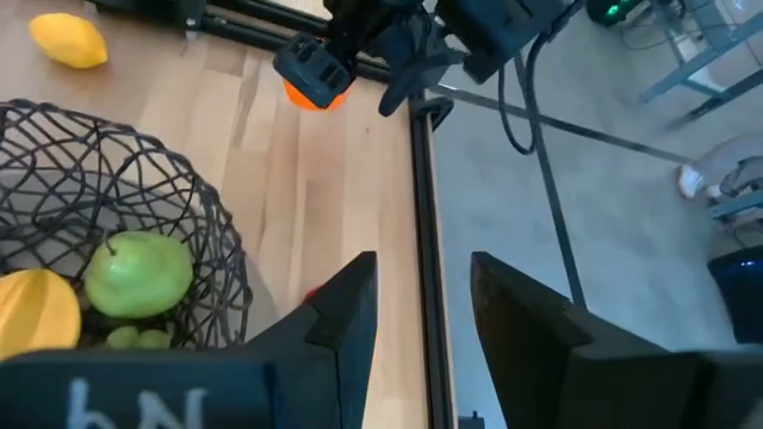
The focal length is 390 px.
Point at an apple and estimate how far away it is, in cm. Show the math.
Location: (138, 273)
Edges: (138, 231), (138, 317)
Span in pixels = 317 - 231 = 86 px
Real span ≈ 7.0 cm
Depth = focal length · real span / span in pixels = 390 · 7.0 / 86 = 31.7 cm
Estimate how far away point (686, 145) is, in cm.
262.6
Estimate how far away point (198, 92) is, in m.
0.473
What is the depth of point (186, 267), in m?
0.330
